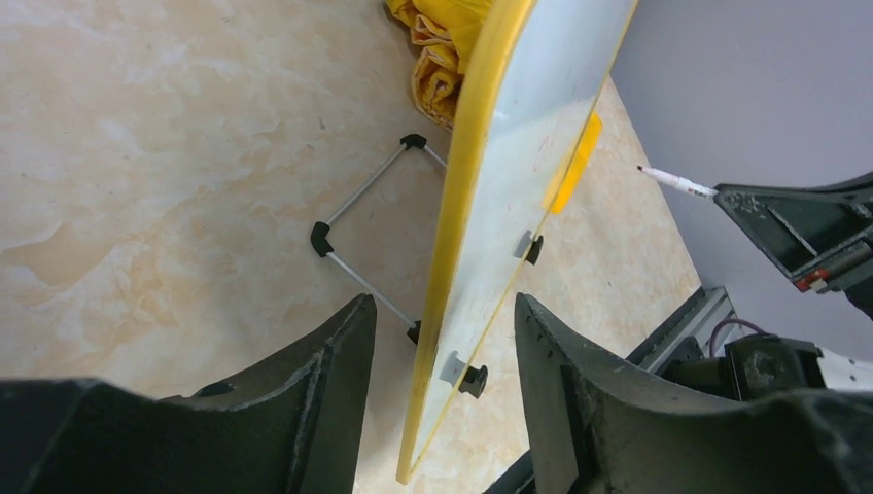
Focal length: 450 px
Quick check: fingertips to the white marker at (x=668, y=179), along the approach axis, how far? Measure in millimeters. 188mm
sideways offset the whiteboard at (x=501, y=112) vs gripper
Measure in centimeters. Right by 1.3cm
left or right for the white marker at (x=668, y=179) Right
